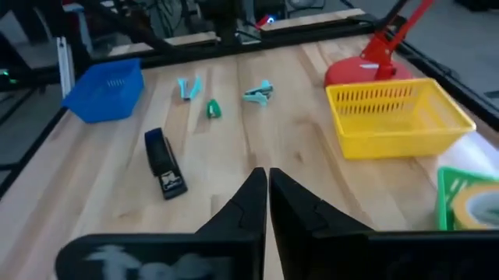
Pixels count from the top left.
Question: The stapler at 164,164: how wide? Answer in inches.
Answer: Approx. 1.2 in.

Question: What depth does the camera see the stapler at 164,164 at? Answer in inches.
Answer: Approx. 12.3 in.

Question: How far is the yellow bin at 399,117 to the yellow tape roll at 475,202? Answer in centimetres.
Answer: Approx. 19.3 cm.

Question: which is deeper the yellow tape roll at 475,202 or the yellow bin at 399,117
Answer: The yellow bin.

